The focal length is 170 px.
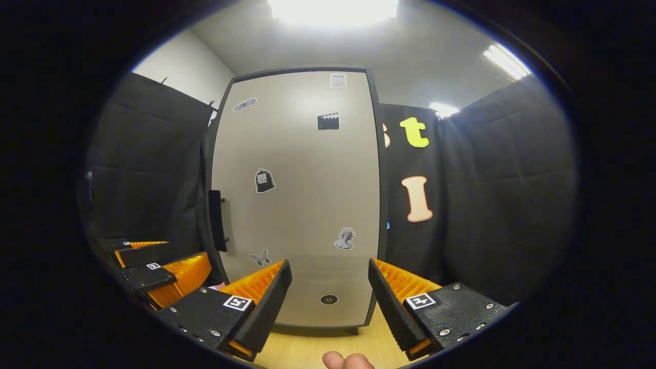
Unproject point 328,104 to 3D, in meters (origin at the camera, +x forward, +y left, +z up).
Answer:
(0.316, 0.001, 0.209)

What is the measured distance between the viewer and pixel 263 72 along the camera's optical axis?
0.317 meters

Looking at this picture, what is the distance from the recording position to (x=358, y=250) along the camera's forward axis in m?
0.307

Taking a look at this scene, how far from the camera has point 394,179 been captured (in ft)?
2.738

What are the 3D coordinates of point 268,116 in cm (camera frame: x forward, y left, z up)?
(31.7, 13.7, 18.4)

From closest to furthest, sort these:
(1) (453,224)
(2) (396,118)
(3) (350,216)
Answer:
(3) (350,216) → (1) (453,224) → (2) (396,118)

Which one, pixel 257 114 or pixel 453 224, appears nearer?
pixel 257 114

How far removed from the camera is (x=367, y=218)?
308 mm

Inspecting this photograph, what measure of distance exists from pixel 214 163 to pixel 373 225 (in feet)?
1.274

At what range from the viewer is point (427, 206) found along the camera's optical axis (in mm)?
765

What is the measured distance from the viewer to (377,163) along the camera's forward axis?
30.9 cm

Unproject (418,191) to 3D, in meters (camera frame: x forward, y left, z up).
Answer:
(0.795, -0.484, -0.019)

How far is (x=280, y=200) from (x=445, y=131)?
999 mm

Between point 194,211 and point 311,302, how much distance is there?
100.5 centimetres

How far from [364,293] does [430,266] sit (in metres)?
0.619

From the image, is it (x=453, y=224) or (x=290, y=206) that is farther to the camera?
(x=453, y=224)

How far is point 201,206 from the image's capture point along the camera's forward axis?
2.774 feet

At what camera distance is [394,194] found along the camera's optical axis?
809 mm

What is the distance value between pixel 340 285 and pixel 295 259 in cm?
12.3

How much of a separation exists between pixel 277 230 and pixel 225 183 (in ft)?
0.553

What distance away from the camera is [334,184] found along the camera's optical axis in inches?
12.27

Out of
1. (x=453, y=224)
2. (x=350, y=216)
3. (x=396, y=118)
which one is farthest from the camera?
(x=396, y=118)

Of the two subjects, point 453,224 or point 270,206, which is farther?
point 453,224
